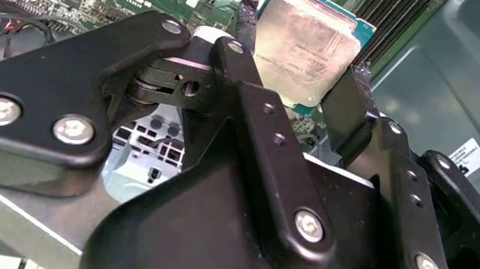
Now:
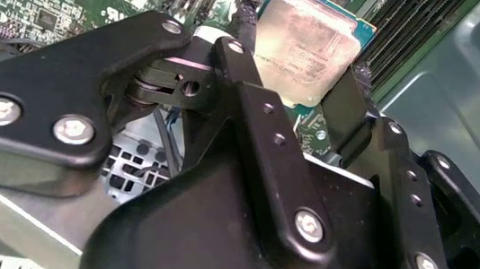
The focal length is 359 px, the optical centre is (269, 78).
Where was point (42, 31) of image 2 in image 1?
[69, 9]
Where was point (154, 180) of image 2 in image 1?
[167, 152]
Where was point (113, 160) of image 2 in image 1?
[129, 132]
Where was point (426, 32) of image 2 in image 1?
[417, 10]
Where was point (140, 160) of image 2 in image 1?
[154, 134]
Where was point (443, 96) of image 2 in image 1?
[432, 65]
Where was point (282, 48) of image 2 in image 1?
moved
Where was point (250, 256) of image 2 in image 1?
on the gripper
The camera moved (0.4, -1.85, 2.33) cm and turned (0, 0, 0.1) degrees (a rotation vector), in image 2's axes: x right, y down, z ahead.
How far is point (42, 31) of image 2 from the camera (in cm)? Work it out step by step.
Match in image 1: (69, 9)
Lens distortion: small
Without the rotation = (69, 9) rotated by (0, 0, -0.1) degrees = (69, 9)
Disparity in x = 69 − 42 = 27 px
Pixels from centre = 69 − 269 = -200 px
Depth = (focal length × move right − pixels from centre × move ahead) / disparity = (359 × 0.4 − (-200) × 2.33) / 27 = (143.6 − (-466)) / 27 = 609.6 / 27 = 22.6 cm
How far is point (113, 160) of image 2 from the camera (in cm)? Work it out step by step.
Match in image 1: (129, 132)
Lens distortion: small
Without the rotation = (129, 132) rotated by (0, 0, -0.1) degrees = (129, 132)
Disparity in y = 132 − 160 = -28 px
Pixels from centre = 132 − 78 = 54 px
Depth = (focal length × move down − pixels from centre × move ahead) / disparity = (359 × (-1.85) − 54 × 2.33) / (-28) = (-664.15 − 125.82) / (-28) = -789.97 / (-28) = 28.2 cm
